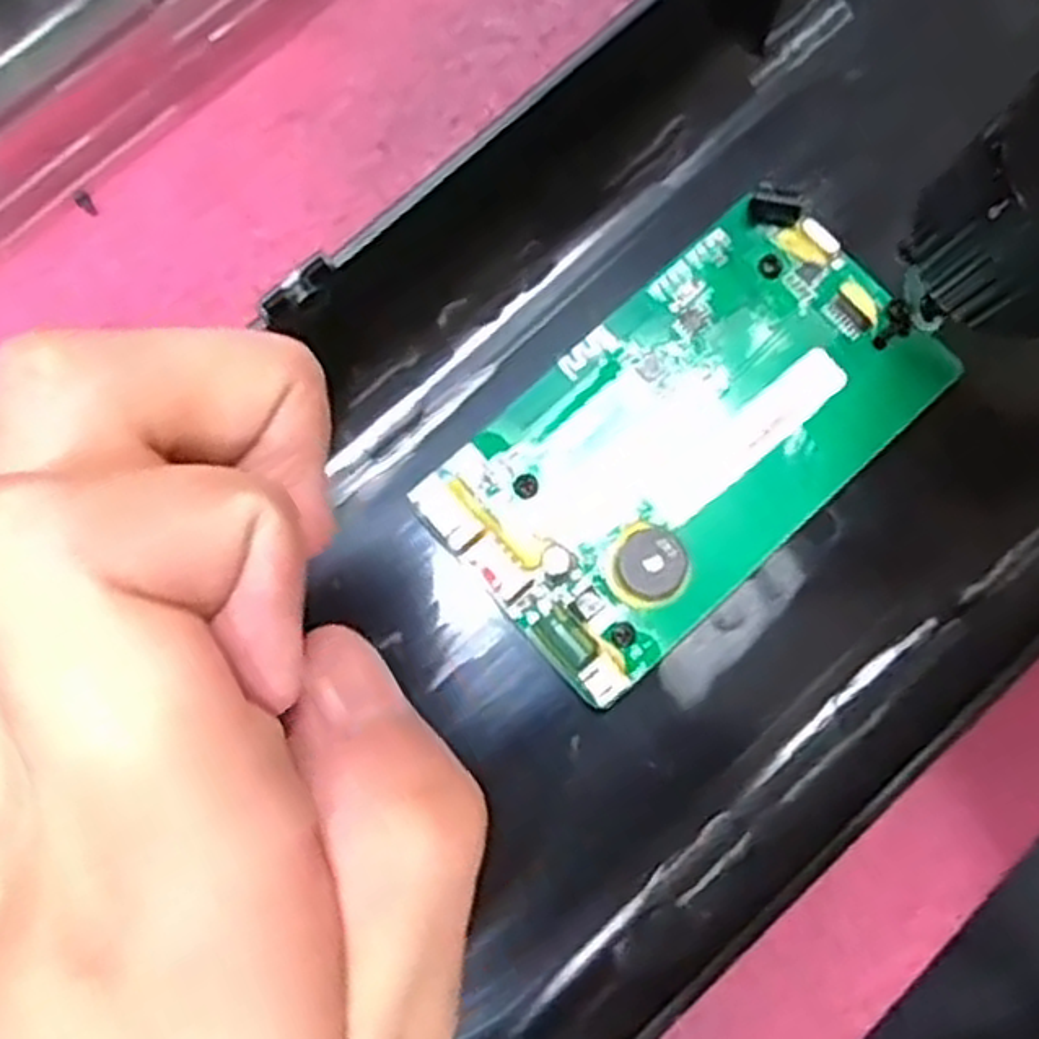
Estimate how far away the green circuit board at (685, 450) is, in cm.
22.2
